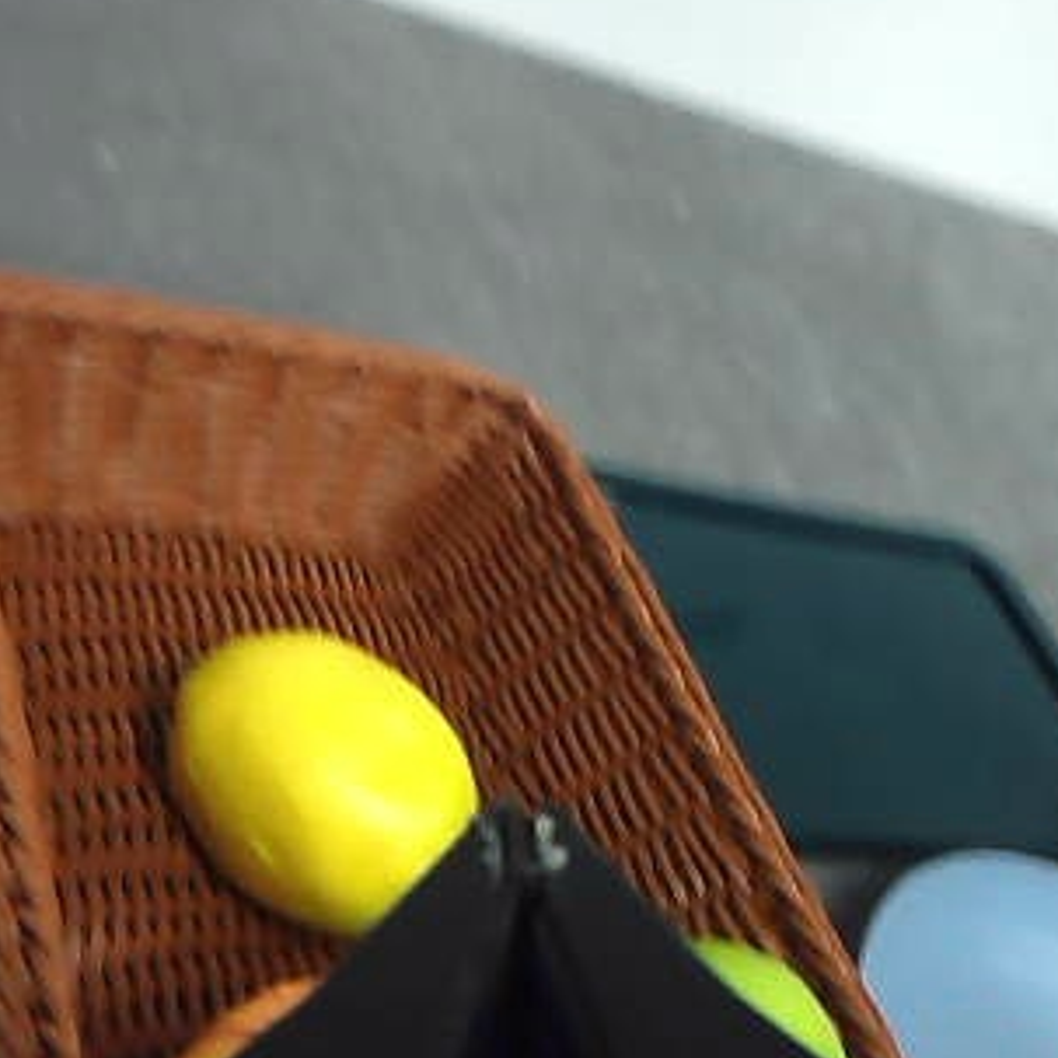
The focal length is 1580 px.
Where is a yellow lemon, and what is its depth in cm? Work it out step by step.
Position in the image: (316, 776)
Edges: (212, 865), (403, 675)
Span in the image = √((403 − 212)² + (865 − 675)²) = 269 px
Real span ≈ 5.8 cm
Distance from the camera = focal length × real span ÷ span in the image = 1580 × 5.8 ÷ 269 = 34.1 cm
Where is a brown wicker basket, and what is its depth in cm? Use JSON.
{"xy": [96, 483], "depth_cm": 41.7}
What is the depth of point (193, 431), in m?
0.424
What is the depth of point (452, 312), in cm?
61.0
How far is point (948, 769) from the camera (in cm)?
54.9
